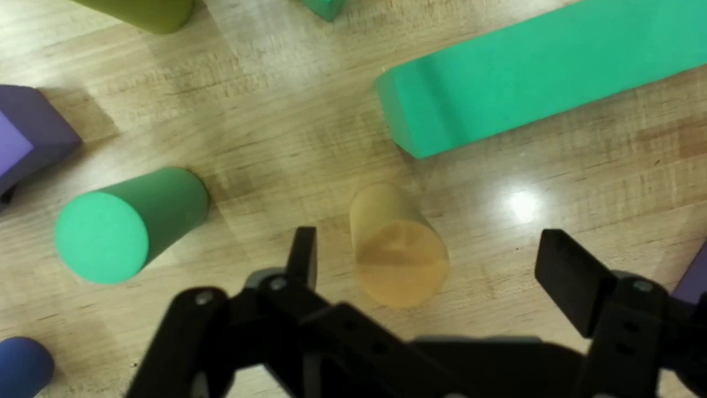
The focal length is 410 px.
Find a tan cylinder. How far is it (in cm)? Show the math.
Position in the image: (402, 265)
Endpoints: (356, 274), (426, 220)
Span in the image = √((426 - 356)² + (274 - 220)²) = 88 px
Actual span ≈ 3.5 cm
Distance = focal length × actual span / span in the image = 410 × 3.5 / 88 = 16.3 cm
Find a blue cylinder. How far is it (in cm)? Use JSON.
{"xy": [24, 365], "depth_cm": 23.5}
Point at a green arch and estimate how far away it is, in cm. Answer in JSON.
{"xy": [530, 78], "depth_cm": 15.0}
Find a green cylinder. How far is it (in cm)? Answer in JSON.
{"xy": [132, 223], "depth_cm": 16.1}
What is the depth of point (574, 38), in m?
0.147
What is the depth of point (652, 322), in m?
0.092
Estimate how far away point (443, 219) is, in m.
0.239
